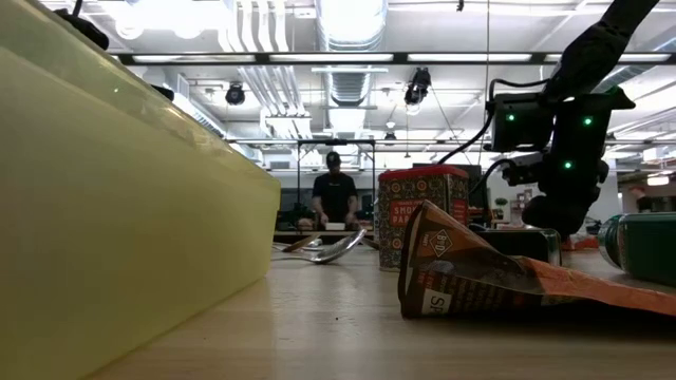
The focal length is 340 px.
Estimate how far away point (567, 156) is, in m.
0.434
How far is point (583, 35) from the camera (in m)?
0.415
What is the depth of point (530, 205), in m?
0.433
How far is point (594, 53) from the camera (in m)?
0.397
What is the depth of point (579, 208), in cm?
41.9
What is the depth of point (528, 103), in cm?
43.5
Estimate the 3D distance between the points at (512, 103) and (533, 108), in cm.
2.5
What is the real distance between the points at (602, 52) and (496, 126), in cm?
13.6
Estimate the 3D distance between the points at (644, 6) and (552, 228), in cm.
28.2
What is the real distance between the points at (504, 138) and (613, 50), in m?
0.150
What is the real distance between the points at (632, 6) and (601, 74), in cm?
9.3
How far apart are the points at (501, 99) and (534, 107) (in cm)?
4.4
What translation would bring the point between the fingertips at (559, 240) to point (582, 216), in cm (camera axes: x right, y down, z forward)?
-3.6, -4.3, -10.0
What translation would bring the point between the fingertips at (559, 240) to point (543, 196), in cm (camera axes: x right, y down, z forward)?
-6.6, -6.6, -7.0
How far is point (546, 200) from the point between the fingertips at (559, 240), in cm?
11.9
